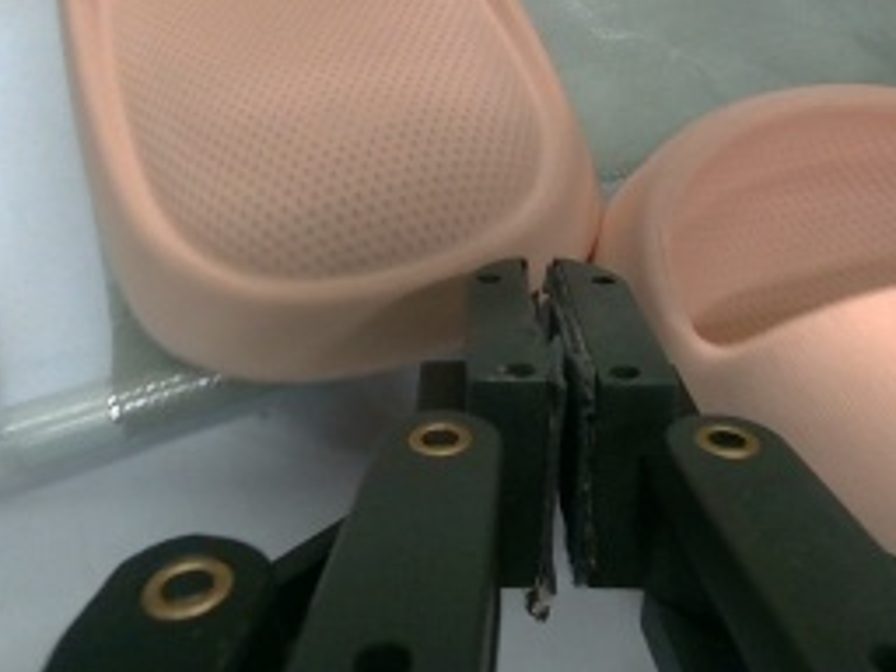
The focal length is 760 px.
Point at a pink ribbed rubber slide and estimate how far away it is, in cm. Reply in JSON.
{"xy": [334, 138], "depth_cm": 11.9}
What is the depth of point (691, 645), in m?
0.072
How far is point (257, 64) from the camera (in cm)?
12.8
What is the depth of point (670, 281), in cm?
10.7
